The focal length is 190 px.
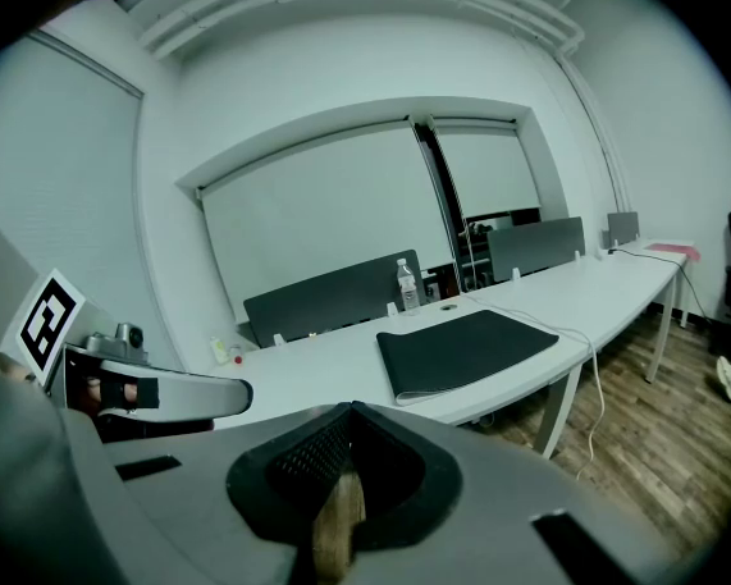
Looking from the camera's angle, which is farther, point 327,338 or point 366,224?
point 366,224

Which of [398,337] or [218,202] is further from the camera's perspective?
[218,202]

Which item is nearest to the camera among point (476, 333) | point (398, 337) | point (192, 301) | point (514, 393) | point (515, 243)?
point (514, 393)

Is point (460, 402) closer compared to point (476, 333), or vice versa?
point (460, 402)

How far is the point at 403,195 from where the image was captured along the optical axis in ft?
3.107

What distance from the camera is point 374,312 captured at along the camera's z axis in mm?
823

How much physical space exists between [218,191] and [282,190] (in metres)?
0.398

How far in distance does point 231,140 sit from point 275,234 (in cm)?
54.5

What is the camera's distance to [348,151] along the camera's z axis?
2.939 ft

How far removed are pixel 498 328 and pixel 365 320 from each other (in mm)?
515

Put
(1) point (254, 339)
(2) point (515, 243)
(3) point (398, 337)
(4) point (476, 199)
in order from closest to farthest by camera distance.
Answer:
(3) point (398, 337)
(2) point (515, 243)
(4) point (476, 199)
(1) point (254, 339)

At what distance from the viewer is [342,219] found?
3.085 feet

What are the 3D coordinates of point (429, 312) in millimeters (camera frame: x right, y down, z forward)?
(250, 78, 738)

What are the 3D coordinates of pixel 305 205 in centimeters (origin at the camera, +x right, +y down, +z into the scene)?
(-29.9, -44.5, 91.6)

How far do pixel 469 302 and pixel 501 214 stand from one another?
81.8 centimetres

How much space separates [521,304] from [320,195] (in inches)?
38.60

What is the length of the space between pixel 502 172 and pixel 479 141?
0.801 ft

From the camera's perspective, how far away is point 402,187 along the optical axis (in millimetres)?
940

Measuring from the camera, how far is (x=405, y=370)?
1.290ft

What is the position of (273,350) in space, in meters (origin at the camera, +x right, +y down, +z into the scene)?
(-0.404, 0.252, 0.775)

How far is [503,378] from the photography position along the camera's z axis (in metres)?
0.288

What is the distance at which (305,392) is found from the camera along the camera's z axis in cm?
41.5

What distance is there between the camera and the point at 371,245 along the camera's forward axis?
96.8cm
